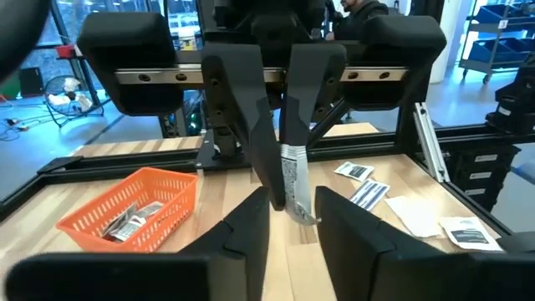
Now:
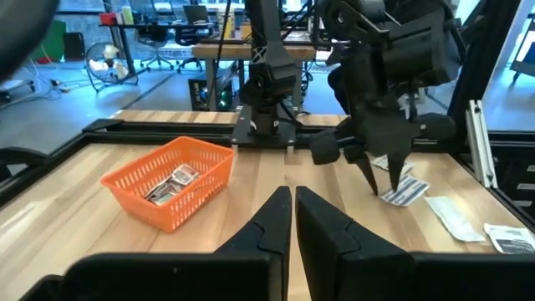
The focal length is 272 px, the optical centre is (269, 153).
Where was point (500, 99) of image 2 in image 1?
[453, 95]
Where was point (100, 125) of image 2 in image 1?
[58, 165]
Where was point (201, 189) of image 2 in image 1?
[165, 220]
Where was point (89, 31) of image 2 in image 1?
[47, 65]
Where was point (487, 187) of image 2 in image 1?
[441, 182]
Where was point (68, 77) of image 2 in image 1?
[26, 114]
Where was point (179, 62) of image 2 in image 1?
hidden
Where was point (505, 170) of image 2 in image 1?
[456, 163]
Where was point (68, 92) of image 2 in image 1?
[26, 130]
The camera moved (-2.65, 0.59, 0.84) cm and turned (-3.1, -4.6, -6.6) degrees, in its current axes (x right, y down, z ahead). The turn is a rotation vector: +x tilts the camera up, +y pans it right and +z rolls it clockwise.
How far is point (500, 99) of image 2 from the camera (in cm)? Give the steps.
In image 1: (453, 95)
Lens distortion: small
Without the rotation = (453, 95) rotated by (3.1, 4.6, 6.6) degrees = (496, 100)
Shift in x = 496 - 500 = -4 px, too small to triangulate
Depth ≈ 320.3 cm
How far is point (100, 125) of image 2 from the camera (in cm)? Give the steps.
In image 1: (58, 165)
Lens distortion: small
Without the rotation = (58, 165) rotated by (3.1, 4.6, 6.6) degrees = (92, 128)
Shift in x = 92 - 100 = -8 px, too small to triangulate
Depth ≈ 60.4 cm
